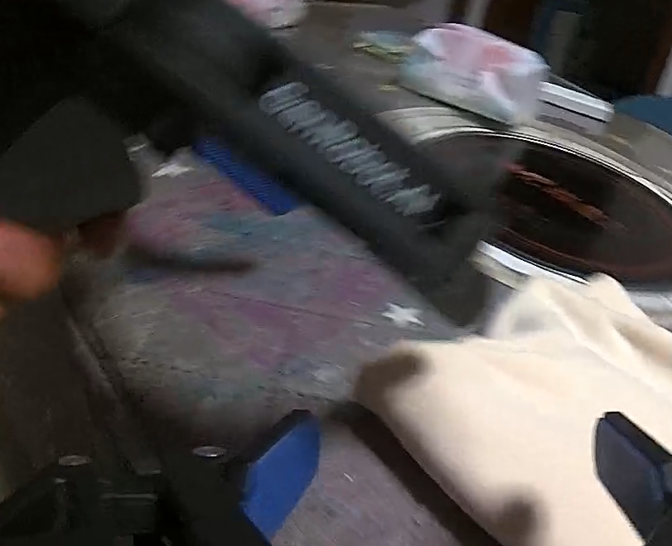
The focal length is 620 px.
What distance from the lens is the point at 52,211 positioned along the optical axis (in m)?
0.141

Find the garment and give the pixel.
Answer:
[590,413]

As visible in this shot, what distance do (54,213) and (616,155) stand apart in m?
0.537

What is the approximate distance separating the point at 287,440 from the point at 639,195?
1.504 ft

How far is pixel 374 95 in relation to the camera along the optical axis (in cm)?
54.6

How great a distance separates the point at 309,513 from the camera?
18.7 centimetres

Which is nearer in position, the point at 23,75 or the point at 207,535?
the point at 207,535

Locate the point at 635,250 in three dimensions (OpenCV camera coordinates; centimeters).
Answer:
(20.4, -1.6, 38.6)

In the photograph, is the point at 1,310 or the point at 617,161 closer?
the point at 1,310

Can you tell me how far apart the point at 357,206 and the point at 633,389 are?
0.171m

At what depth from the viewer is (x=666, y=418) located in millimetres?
214

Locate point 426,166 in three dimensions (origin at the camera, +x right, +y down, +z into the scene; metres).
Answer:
(0.016, -0.019, 0.110)

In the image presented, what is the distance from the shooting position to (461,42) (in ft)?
1.764

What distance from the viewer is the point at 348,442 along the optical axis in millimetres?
214

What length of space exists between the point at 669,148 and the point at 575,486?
0.564 meters

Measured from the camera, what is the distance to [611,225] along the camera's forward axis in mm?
414

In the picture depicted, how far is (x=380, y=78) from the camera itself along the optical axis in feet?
1.946

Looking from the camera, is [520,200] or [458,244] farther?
[520,200]
